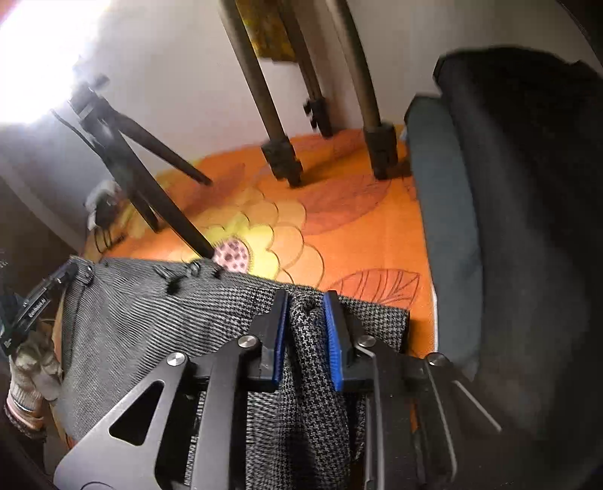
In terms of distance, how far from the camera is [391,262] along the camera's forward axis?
148mm

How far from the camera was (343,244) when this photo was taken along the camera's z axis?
16.8cm

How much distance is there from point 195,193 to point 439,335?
0.303 m

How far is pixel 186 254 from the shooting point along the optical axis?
22.0 cm

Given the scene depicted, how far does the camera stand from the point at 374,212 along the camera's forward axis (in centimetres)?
17.5

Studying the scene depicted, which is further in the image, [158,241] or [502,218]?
[158,241]

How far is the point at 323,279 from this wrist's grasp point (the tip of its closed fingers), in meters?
0.032

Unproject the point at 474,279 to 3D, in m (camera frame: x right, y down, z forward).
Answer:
(0.071, 0.017, 0.076)

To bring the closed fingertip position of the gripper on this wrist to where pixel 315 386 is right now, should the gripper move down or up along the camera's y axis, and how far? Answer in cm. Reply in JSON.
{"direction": "down", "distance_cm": 3.8}

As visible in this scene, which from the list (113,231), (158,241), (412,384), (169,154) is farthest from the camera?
(113,231)

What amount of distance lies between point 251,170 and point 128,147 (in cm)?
14.7

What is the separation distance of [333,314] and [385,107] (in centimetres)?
22.5

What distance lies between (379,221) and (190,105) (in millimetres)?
286

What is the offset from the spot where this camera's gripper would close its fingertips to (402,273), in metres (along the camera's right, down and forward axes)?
(0.064, -0.014, 0.012)

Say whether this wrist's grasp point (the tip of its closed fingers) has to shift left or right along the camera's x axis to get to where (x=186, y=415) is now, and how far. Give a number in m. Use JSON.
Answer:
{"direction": "left", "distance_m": 0.037}

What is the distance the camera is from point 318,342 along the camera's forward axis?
107 millimetres

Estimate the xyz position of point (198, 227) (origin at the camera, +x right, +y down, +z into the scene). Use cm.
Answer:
(-11.5, -1.2, 23.7)

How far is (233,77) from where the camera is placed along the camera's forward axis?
0.708 feet

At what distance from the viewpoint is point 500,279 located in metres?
0.061

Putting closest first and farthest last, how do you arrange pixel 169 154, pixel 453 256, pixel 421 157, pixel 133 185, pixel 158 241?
pixel 453 256 → pixel 421 157 → pixel 133 185 → pixel 169 154 → pixel 158 241

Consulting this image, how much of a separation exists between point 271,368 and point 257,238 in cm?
14.0

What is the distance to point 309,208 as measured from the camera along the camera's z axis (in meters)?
0.199

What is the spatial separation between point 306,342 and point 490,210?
4.11 inches

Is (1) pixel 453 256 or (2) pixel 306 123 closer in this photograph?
(1) pixel 453 256

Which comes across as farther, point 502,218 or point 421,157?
point 421,157

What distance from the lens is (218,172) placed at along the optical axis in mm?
289

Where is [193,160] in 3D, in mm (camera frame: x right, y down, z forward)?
(-185, -130, 343)
